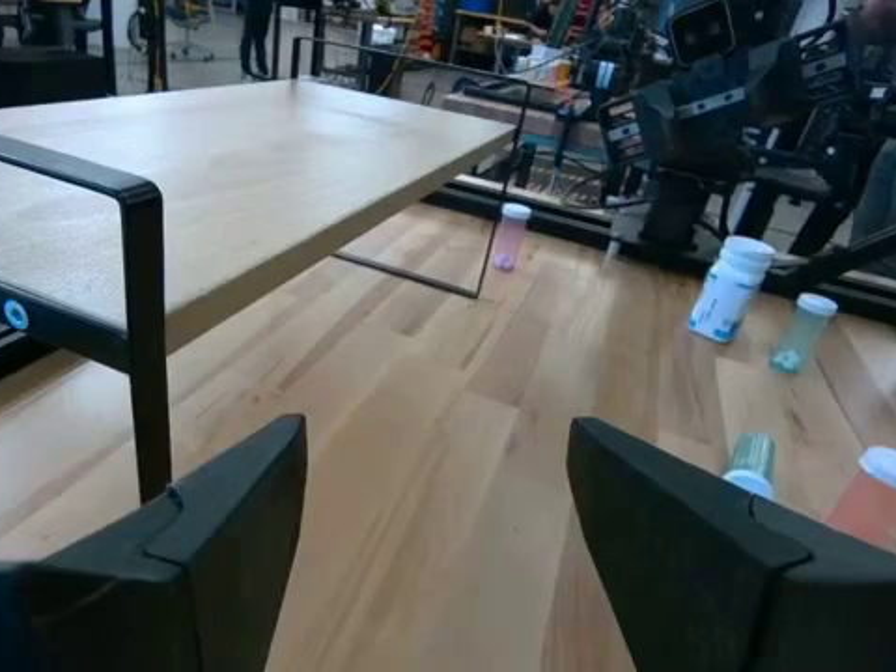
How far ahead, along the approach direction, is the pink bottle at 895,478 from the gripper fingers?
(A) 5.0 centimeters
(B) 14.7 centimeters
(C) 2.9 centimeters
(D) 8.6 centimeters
(B) 14.7 centimeters
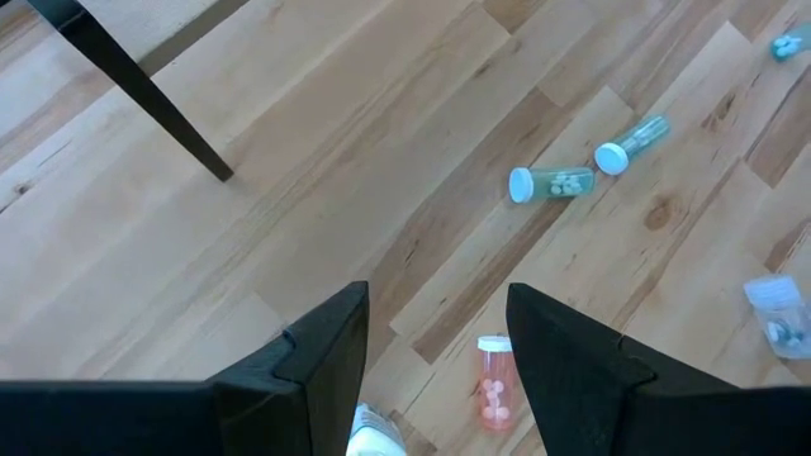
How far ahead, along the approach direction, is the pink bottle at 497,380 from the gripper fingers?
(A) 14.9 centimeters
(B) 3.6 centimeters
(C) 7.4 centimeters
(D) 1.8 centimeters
(A) 14.9 centimeters
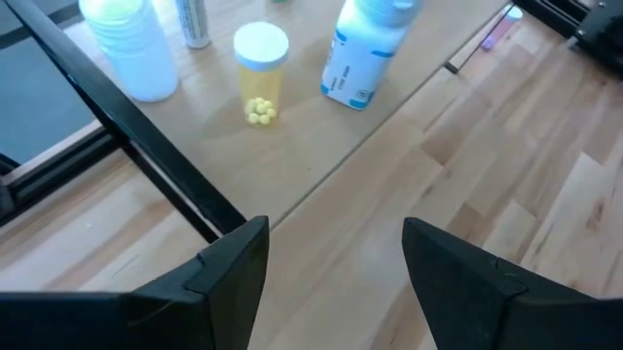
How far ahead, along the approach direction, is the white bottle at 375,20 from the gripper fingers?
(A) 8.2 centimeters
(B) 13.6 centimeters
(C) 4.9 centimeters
(A) 8.2 centimeters
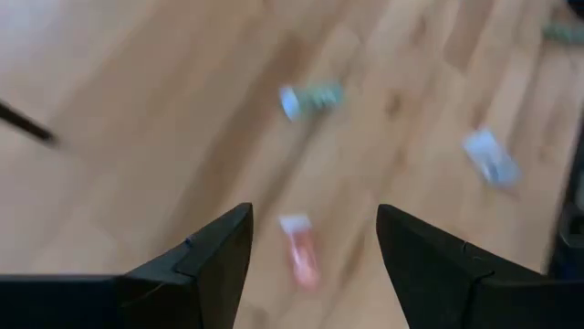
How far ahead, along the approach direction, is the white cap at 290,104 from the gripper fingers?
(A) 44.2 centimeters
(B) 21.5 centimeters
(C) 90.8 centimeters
(B) 21.5 centimeters
